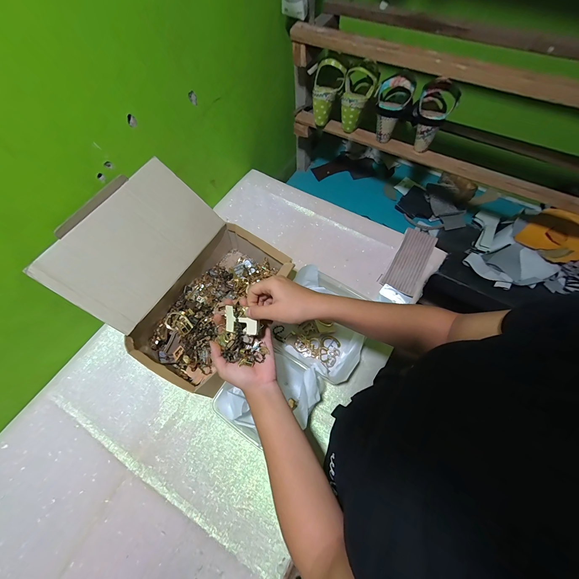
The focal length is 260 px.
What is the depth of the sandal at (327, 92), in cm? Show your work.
Edges: (334, 57), (318, 128)
Actual size ≈ 19.2 cm
Size in the image = √((334 - 318)² + (128 - 57)²) = 73 px
Depth = focal length × actual size / size in the image = 260 × 19.2 / 73 = 68.4 cm
